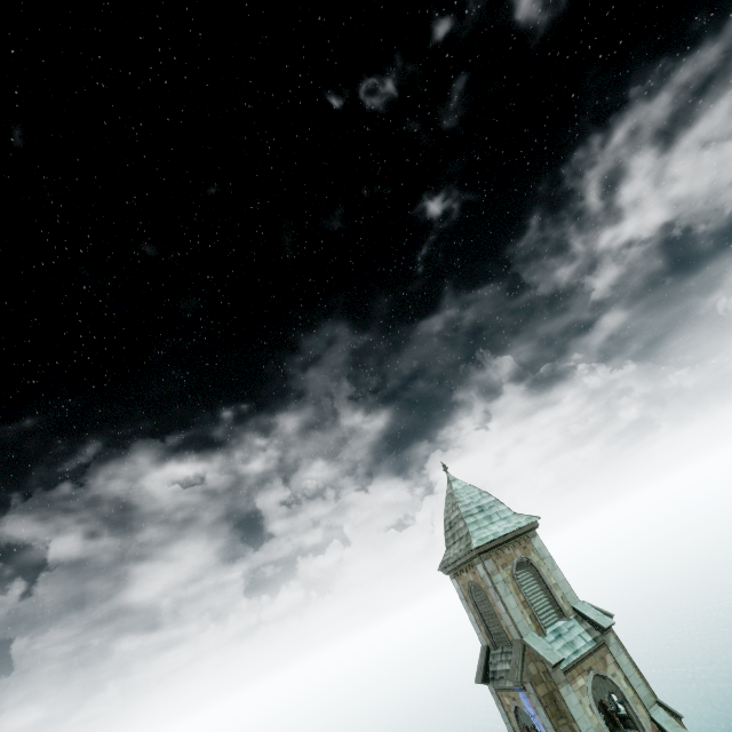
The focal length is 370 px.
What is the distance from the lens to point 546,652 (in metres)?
19.2

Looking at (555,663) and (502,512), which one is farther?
(502,512)

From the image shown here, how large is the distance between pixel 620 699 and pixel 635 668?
2593mm

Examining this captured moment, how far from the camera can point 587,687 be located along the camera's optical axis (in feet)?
61.4

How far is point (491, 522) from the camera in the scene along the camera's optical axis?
24703 millimetres

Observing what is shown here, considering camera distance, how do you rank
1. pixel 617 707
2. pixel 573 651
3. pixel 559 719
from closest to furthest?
pixel 559 719 → pixel 573 651 → pixel 617 707

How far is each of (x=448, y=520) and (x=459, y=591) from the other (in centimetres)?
456

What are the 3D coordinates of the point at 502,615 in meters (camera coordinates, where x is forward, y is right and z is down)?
(21.44, 8.01, 14.64)

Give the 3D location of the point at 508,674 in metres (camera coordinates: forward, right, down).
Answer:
(20.66, 8.04, 17.40)

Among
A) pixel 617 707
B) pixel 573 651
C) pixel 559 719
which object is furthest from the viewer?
pixel 617 707

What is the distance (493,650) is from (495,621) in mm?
2161

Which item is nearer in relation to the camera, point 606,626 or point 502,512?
point 606,626

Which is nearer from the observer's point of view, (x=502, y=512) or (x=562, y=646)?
(x=562, y=646)

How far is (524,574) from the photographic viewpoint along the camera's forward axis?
74.0 feet

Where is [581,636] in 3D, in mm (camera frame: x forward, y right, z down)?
(20344, 11984, 15035)

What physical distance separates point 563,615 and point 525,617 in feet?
8.36

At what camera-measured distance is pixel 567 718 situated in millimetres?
18109

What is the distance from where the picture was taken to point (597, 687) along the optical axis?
62.0 feet

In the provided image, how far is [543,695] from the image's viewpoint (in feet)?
61.7

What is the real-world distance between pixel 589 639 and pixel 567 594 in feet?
8.08

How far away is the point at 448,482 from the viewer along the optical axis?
28094mm

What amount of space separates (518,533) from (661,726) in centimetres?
1013

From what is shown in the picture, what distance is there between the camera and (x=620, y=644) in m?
21.1
